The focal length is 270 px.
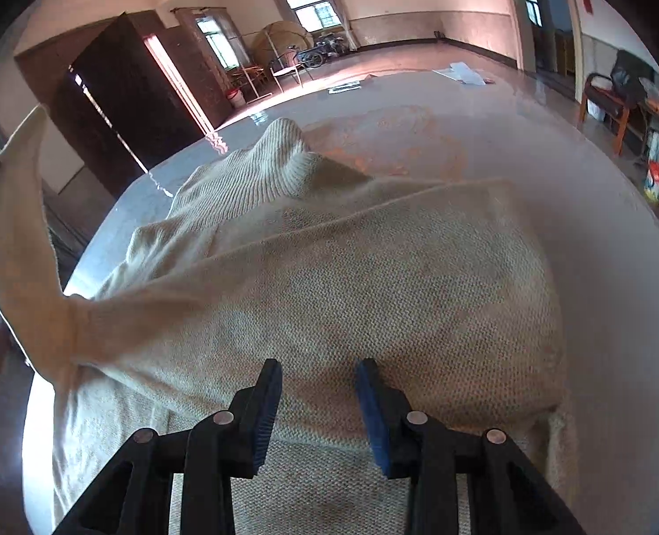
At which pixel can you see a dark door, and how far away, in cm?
(125, 101), 194.5 cm

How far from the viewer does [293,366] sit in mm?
130

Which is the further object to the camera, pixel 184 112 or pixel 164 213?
pixel 184 112

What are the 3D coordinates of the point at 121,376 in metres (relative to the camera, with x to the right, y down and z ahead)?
(-0.165, 0.082, 0.156)

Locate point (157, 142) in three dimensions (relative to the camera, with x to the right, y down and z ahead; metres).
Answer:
(-1.948, -1.511, 2.461)

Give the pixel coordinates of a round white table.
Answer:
[613, 273]

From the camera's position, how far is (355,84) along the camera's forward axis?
0.448 meters

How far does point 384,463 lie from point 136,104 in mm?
3456

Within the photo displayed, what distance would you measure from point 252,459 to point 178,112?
128.43 inches

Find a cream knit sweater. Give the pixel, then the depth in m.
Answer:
[347, 273], 0.154 m

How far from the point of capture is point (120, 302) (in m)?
0.189

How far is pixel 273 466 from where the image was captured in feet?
0.336

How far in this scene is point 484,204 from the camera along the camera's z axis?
0.502 ft

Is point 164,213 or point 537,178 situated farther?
point 164,213

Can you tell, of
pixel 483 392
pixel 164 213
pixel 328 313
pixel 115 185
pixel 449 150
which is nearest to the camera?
pixel 483 392

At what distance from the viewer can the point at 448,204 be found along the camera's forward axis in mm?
162

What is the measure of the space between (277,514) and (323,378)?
0.243ft

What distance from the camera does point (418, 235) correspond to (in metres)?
0.156

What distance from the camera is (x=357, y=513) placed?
0.079 meters

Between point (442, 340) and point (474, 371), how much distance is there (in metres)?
0.022

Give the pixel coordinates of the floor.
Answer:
(462, 72)
